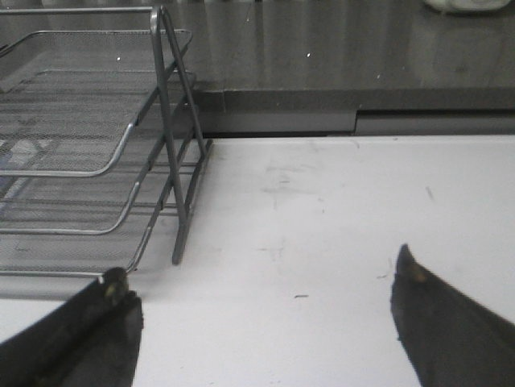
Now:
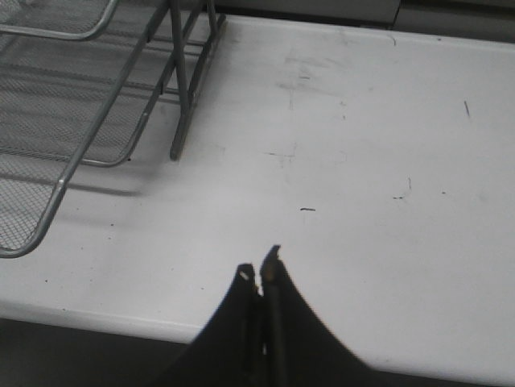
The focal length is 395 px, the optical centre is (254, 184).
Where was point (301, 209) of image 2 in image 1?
[295, 296]
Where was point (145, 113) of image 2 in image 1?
[148, 227]
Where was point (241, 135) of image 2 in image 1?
[234, 236]
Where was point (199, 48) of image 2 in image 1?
[192, 168]
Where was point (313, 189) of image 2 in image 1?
[304, 277]
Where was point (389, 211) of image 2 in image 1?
[375, 290]
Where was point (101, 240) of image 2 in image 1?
hidden
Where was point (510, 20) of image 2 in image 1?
[451, 117]
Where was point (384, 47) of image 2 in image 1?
[349, 150]
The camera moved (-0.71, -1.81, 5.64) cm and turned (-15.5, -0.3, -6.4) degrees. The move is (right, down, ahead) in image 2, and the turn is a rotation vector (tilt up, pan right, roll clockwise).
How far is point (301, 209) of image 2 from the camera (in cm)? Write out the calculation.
Match in image 1: (295, 296)
Lens distortion: small
Without the rotation = (295, 296) rotated by (15.5, 0.3, 6.4) degrees = (289, 190)
Parallax in y = 190 - 209 = -19 px
Pixels from centre = 190 - 184 = 6 px
Depth = (focal length * move down - pixels from centre * move ahead) / parallax = (395 * (-1.81) - 6 * 5.64) / (-19) = (-714.95 - 33.84) / (-19) = -748.79 / (-19) = 39.4 cm
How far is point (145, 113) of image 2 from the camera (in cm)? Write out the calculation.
Match in image 1: (148, 227)
Lens distortion: small
Without the rotation = (148, 227) rotated by (15.5, 0.3, 6.4) degrees = (151, 107)
Parallax in x = 151 - 145 = 6 px, too small to triangulate
Depth ~ 37.6 cm
